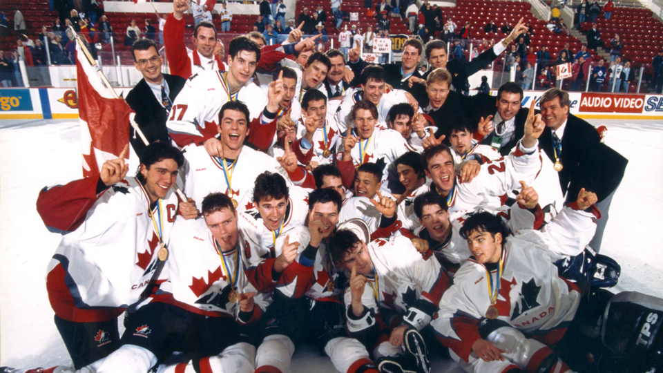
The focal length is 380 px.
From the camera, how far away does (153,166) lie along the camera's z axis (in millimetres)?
2414

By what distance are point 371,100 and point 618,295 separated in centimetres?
290

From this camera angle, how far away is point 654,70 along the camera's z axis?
476 inches

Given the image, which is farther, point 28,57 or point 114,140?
point 28,57

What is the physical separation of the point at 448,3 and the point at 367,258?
61.2 ft

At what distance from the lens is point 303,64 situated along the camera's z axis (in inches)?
202

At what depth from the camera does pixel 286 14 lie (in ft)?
53.5

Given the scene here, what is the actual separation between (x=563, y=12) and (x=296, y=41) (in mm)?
19956

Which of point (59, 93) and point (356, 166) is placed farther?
point (59, 93)

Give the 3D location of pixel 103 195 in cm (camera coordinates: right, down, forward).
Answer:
(-134, 5, 223)

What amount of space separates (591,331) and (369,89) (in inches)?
116

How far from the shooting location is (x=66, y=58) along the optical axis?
999 centimetres

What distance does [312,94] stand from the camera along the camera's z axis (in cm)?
402

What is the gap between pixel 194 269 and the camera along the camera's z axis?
235 cm

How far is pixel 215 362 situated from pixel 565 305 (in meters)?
2.07

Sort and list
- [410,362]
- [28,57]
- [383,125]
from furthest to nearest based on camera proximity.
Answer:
[28,57] > [383,125] > [410,362]

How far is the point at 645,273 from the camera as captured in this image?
11.1ft

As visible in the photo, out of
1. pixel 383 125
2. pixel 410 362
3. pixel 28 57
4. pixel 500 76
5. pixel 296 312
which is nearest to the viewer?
pixel 410 362

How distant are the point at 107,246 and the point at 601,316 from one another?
9.77ft

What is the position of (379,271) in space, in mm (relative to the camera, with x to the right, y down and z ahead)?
(324, 571, 2570)

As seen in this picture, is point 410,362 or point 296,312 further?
point 296,312

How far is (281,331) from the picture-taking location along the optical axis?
2.45 meters

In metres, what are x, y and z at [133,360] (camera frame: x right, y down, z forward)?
(-1.03, 0.91, 1.99)
